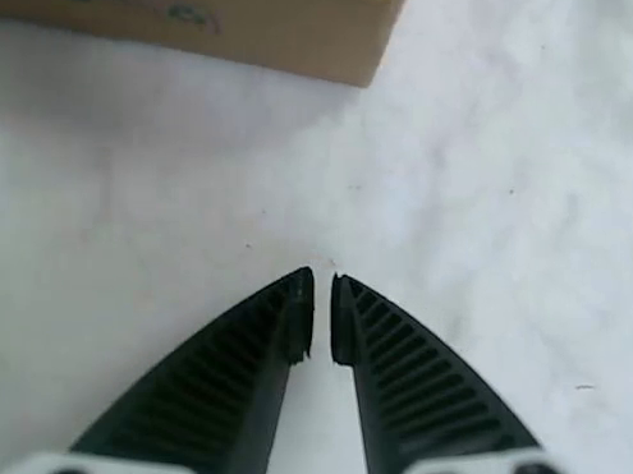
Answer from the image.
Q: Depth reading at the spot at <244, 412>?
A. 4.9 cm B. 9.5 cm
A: B.
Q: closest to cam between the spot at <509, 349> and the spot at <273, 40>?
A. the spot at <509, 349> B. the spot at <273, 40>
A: B.
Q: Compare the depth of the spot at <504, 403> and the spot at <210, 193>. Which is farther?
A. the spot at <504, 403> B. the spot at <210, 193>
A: B.
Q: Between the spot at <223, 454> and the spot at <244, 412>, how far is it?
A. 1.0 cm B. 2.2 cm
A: A.
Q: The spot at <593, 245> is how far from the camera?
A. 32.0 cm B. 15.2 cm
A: B.
